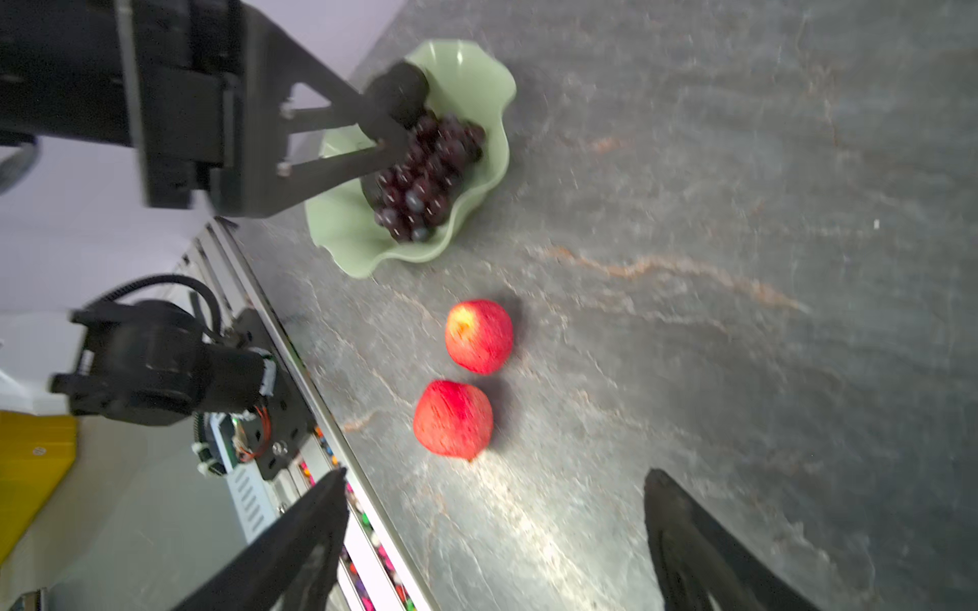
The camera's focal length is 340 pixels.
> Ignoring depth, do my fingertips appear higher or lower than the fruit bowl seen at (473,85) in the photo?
Lower.
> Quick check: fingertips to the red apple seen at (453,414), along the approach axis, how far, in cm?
~10.8 centimeters.
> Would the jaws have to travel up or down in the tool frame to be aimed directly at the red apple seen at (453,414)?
Down.
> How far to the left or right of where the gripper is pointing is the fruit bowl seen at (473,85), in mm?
Left 14 millimeters.
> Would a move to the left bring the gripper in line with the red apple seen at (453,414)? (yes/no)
Yes.
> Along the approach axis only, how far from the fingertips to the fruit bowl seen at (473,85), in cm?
~31.7 centimeters.
